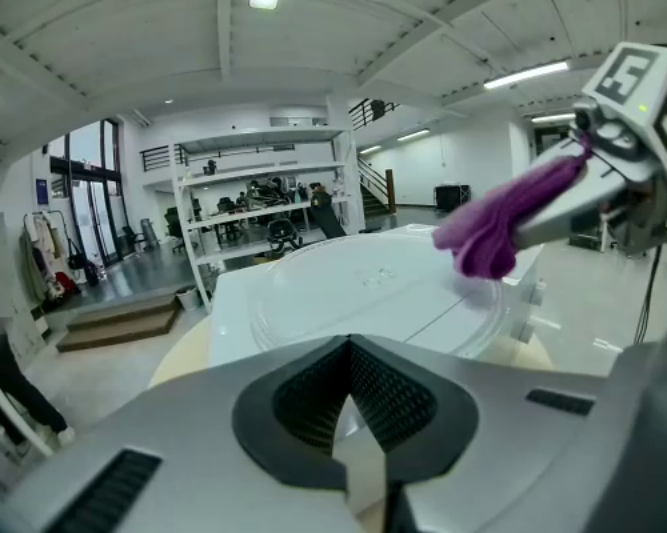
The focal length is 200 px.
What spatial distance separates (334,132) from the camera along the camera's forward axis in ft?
6.979

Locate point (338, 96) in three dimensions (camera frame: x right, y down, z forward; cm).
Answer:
(3.9, -244.8, 230.5)

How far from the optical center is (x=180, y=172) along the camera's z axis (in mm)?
5674

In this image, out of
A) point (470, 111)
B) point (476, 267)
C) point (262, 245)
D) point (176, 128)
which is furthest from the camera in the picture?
point (176, 128)

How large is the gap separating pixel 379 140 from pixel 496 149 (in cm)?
325.8

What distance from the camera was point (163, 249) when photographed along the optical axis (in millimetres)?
4932

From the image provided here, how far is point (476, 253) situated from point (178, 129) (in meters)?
8.193

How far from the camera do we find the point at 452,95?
2726 millimetres

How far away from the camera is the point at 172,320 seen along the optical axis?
6.494 ft

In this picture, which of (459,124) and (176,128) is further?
(176,128)

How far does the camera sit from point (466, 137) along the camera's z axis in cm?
377.8

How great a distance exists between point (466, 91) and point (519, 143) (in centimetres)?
222.1

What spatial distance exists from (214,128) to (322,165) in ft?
19.265

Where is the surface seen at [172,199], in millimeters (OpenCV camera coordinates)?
(-6462, -2487, 6595)

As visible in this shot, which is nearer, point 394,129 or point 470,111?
point 470,111

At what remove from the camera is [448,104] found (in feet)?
9.516

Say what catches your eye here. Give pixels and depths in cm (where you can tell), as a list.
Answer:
- plate (358,292)
- cloth (500,217): 12.5 cm

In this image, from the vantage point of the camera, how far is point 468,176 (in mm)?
4195
